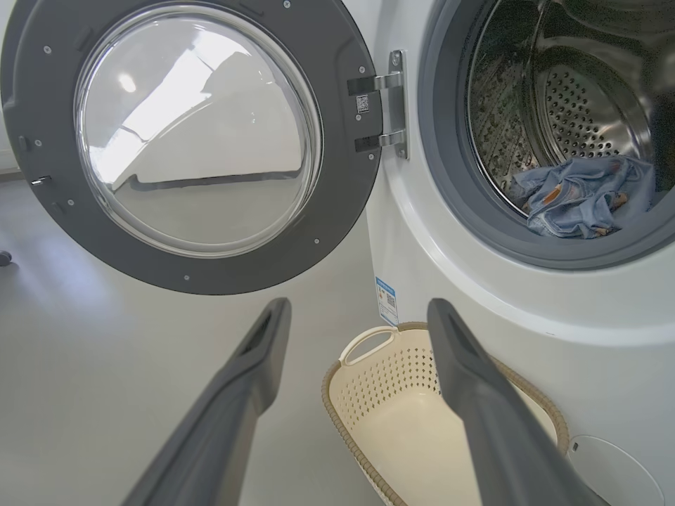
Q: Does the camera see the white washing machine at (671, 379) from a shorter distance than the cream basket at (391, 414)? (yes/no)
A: yes
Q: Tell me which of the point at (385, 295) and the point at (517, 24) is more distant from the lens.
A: the point at (385, 295)
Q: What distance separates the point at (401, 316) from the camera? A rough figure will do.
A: 654 mm
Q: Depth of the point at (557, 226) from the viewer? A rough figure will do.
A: 386 mm
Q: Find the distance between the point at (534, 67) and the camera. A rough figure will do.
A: 535 mm
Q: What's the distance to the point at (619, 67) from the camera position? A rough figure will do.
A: 479 mm
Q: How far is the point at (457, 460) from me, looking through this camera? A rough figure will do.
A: 480 mm
